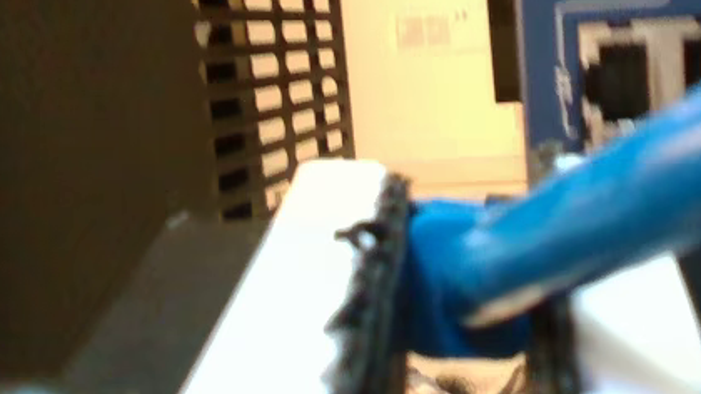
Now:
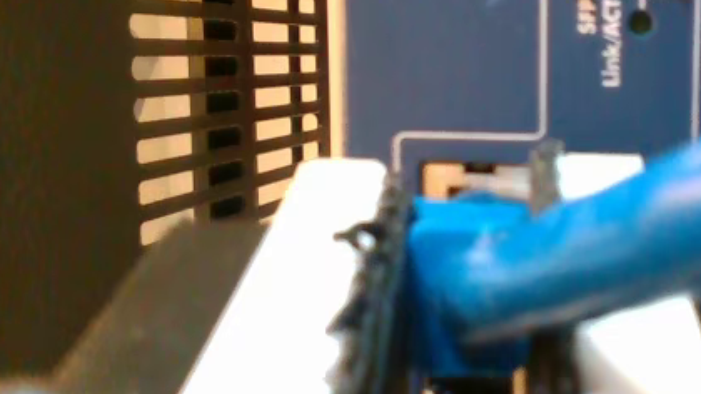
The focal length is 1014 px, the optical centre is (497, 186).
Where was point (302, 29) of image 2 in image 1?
out of view
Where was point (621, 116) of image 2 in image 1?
out of view
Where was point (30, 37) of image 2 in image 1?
[118, 4]
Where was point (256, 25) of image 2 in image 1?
out of view
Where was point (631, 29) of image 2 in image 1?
out of view
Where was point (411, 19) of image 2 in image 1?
out of view
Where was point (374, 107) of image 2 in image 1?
out of view
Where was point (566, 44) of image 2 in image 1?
out of view
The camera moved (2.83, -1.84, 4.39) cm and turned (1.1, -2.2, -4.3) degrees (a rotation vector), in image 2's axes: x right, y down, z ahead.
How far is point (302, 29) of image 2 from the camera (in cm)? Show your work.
Match in image 1: out of view, so can't triangulate
Depth by eye ≈ 50.5 cm
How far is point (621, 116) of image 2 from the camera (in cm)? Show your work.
Match in image 1: out of view, so can't triangulate
Depth by eye ≈ 10.9 cm
